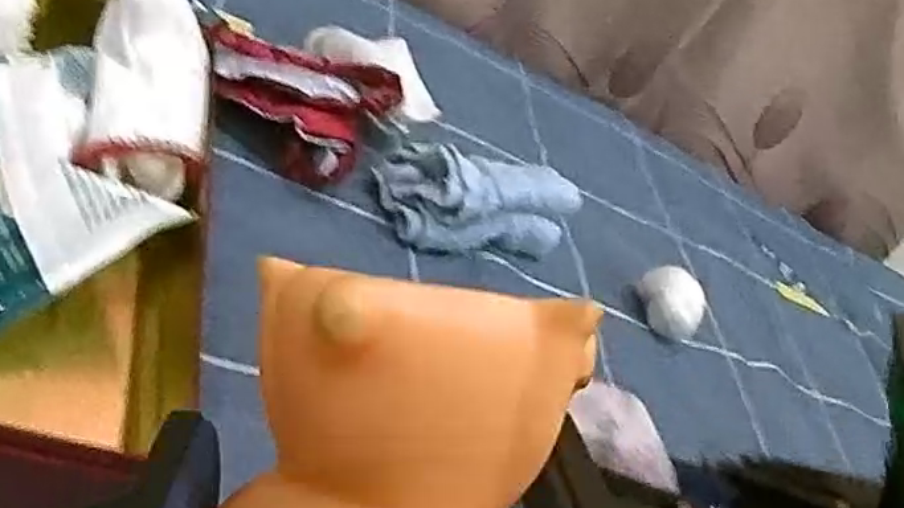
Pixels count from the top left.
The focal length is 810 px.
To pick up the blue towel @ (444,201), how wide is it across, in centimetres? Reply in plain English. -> Measured across, the blue towel @ (444,201) comes to 5.0 cm.
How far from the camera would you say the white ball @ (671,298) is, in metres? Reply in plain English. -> The white ball @ (671,298) has a depth from the camera of 0.464 m.
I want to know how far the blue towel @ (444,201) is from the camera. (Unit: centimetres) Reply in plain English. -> Along the camera's viewing axis, the blue towel @ (444,201) is 39.3 cm out.
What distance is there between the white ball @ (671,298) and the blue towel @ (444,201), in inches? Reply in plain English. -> The actual distance between the white ball @ (671,298) and the blue towel @ (444,201) is close to 6.8 in.
